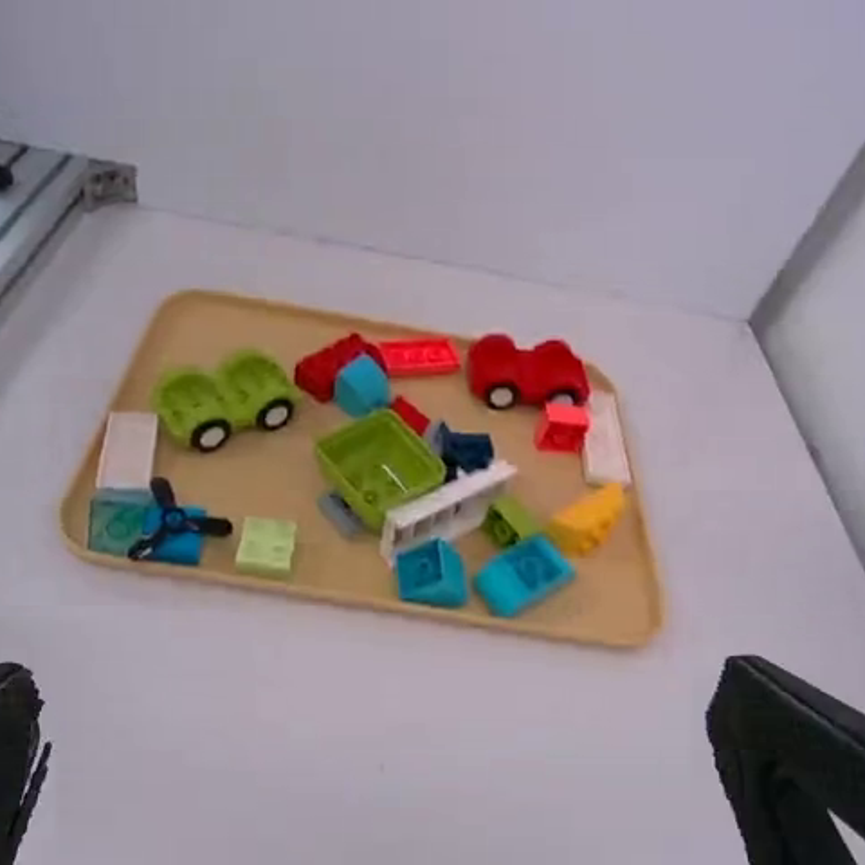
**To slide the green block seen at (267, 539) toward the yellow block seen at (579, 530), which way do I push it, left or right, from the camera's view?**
right

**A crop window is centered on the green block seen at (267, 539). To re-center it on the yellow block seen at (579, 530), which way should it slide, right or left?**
right

